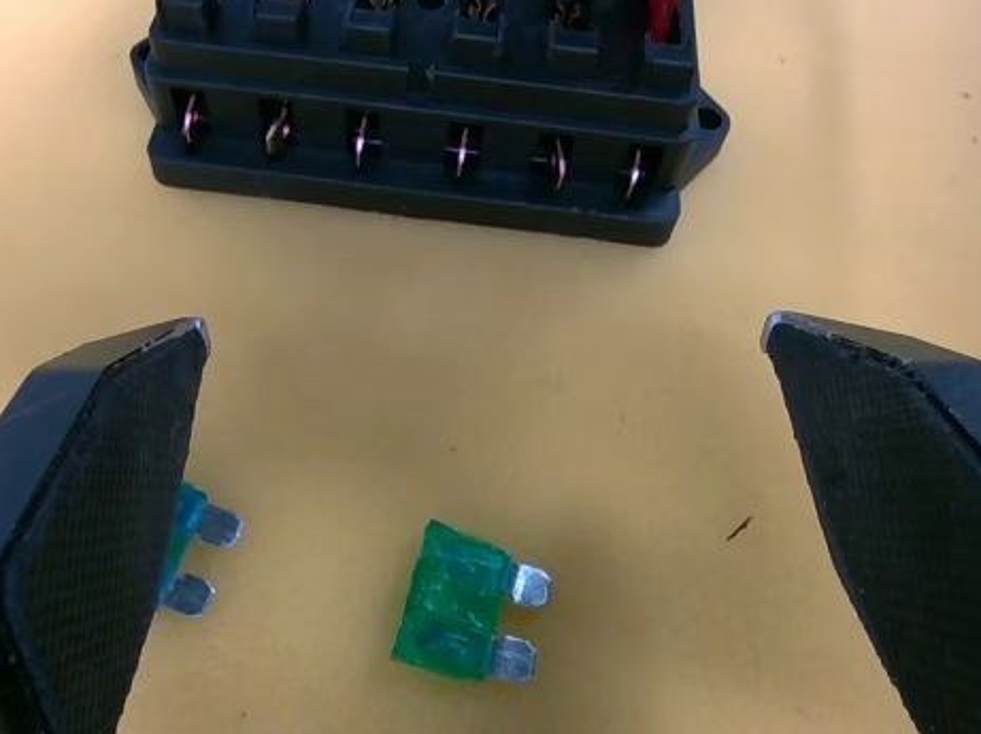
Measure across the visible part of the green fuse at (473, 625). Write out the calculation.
Physical size ≈ 1.7 cm
Endpoints: (458, 680), (495, 545)
Size in the image = √((495 - 458)² + (680 - 545)²) = 140 px
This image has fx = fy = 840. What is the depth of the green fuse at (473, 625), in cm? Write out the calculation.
Distance = focal length × physical size / size in the image = 840 × 1.7 / 140 = 10.2 cm
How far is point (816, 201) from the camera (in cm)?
15.0
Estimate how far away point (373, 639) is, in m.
0.112
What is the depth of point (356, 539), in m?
0.118
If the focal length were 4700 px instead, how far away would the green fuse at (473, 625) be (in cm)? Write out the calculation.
Distance = focal length × physical size / size in the image = 4700 × 1.7 / 140 = 57.1 cm
